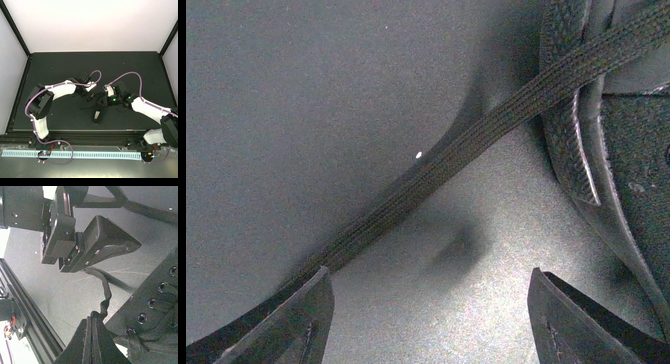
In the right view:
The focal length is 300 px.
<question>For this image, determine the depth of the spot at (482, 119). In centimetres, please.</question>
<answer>11.1 centimetres</answer>
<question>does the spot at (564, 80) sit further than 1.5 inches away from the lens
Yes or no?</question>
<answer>yes</answer>
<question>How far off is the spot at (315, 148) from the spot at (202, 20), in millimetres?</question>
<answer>58 millimetres</answer>
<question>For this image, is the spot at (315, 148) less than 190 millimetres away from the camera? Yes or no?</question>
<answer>yes</answer>
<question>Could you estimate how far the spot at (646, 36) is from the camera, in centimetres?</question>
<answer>7.2 centimetres</answer>
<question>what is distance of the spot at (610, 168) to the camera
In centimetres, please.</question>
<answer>8.7 centimetres</answer>
